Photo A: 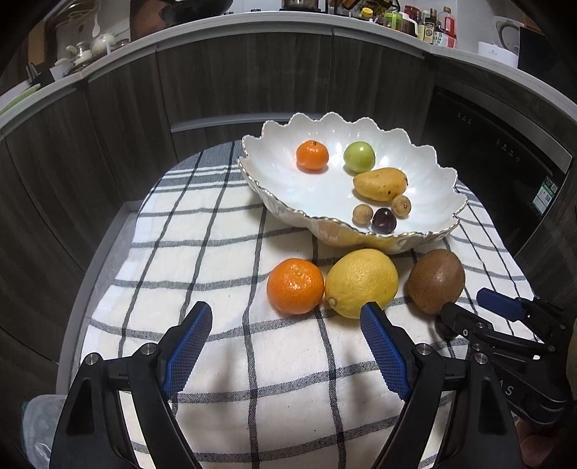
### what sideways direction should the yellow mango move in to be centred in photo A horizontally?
Left

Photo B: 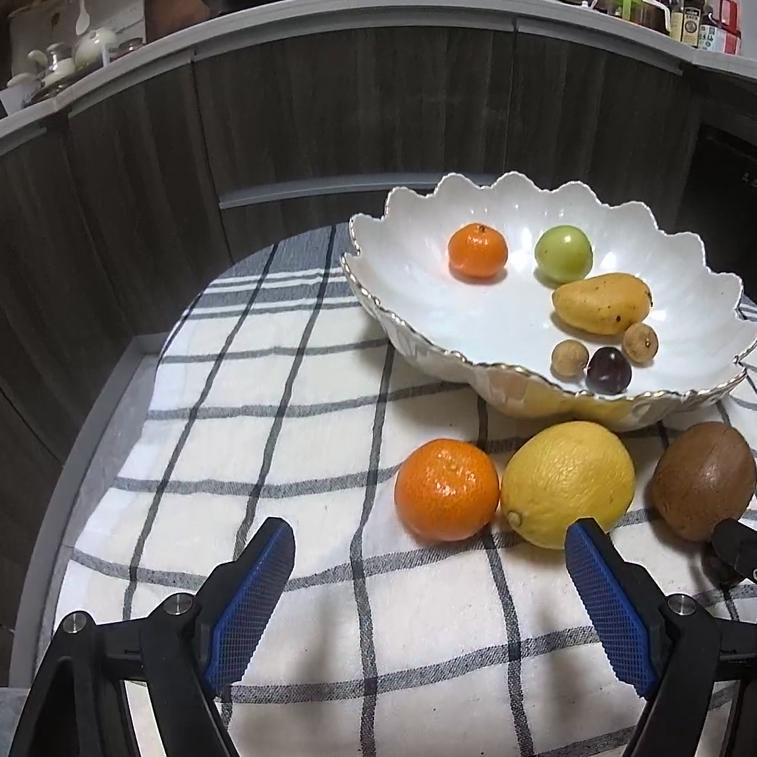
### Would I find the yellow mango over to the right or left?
Right

